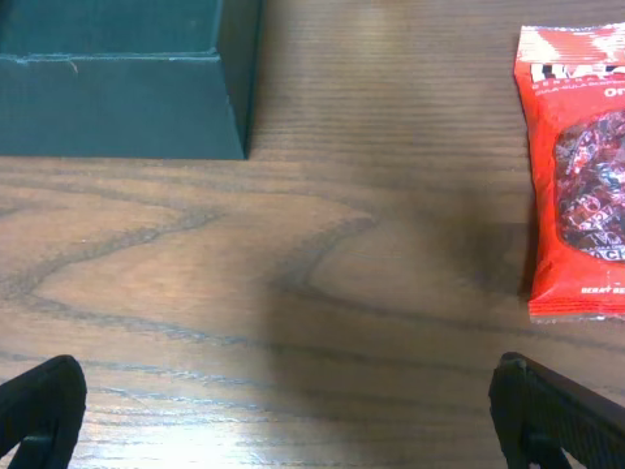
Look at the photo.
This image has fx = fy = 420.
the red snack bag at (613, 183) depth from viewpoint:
200 millimeters
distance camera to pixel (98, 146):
221 millimeters
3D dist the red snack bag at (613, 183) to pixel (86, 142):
259 millimeters
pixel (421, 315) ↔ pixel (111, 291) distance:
152 millimeters
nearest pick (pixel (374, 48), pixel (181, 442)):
pixel (181, 442)
